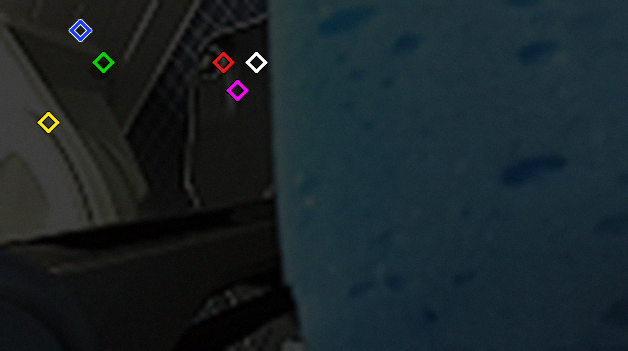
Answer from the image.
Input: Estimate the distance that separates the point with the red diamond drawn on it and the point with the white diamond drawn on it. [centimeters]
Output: 6.4cm
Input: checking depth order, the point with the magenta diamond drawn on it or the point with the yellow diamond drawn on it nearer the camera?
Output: the point with the magenta diamond drawn on it
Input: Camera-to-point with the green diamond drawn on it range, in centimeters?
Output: 95.2cm
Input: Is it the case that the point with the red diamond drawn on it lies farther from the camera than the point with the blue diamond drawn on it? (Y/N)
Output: N
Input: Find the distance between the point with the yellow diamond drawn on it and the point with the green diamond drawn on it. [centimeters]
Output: 28.6cm
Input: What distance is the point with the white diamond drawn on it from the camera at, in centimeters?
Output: 61.4cm
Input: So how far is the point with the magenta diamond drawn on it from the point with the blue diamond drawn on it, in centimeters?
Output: 51.9cm
